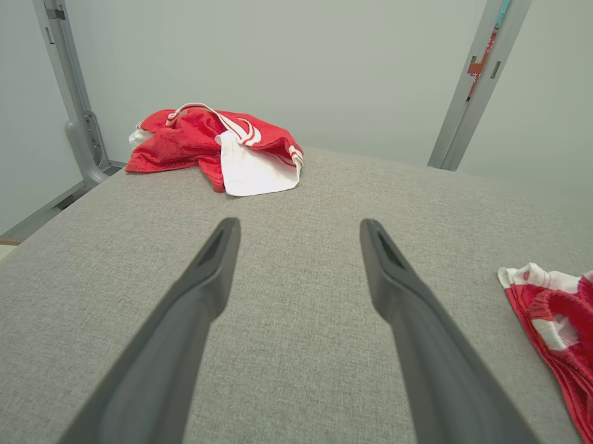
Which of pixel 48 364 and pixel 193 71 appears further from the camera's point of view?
pixel 193 71

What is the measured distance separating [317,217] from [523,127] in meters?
0.634

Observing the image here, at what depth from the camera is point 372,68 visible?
0.656 metres

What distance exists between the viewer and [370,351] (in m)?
0.214

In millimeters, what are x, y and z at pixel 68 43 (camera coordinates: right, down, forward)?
(-576, -453, 716)

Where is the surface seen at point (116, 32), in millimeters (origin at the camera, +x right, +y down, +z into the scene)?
(-445, -469, 707)

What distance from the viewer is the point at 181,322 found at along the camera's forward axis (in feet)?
0.226

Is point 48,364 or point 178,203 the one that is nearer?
point 48,364

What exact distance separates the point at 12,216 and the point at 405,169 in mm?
816

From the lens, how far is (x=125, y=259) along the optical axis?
0.260m

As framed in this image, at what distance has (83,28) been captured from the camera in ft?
2.337

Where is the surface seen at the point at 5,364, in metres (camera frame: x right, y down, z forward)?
(-0.192, 0.095, 0.190)

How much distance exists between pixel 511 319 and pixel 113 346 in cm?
29.8

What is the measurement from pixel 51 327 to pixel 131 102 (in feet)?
2.555

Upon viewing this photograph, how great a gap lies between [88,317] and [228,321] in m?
0.104

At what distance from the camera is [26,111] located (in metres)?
0.620

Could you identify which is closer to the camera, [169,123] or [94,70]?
[169,123]

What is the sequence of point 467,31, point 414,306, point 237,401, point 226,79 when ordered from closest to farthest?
1. point 414,306
2. point 237,401
3. point 467,31
4. point 226,79

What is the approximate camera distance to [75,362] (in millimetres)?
194

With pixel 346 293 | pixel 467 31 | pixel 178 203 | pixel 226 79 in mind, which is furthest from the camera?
pixel 226 79

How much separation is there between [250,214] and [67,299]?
0.170 m

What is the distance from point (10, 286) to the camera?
235 millimetres

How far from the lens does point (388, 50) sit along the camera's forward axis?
2.066 ft
